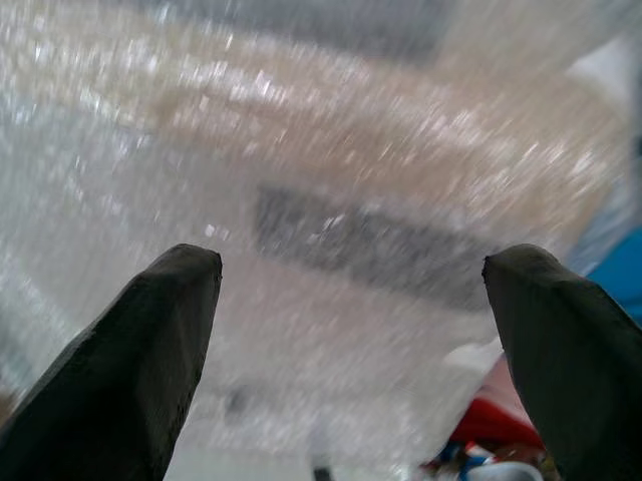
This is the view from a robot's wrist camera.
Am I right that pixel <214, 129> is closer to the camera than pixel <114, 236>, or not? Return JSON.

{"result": true}

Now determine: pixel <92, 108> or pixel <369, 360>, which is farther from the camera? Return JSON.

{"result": "pixel <369, 360>"}

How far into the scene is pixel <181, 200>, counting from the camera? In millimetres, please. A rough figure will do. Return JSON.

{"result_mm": 195}

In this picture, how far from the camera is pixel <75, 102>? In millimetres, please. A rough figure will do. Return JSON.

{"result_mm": 185}

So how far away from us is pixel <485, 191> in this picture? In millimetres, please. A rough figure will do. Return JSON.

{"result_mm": 164}

